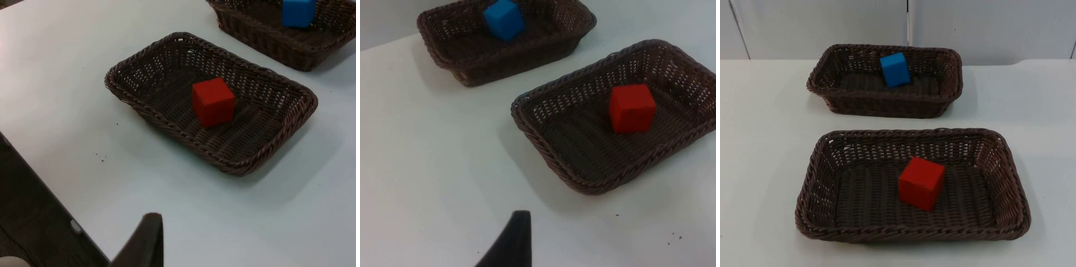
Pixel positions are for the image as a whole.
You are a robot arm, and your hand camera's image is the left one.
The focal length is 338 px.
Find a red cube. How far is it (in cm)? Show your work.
Position in the image: (212, 101)
Endpoints: (208, 80), (219, 123)
Size in the image = √((219 − 208)² + (123 − 80)²) = 44 px
True size ≈ 6.8 cm
Distance = focal length × true size / size in the image = 338 × 6.8 / 44 = 52.2 cm
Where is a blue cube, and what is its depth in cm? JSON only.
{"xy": [299, 12], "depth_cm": 65.7}
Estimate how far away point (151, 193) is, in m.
0.466
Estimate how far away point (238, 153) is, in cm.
48.5
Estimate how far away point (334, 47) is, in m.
0.566
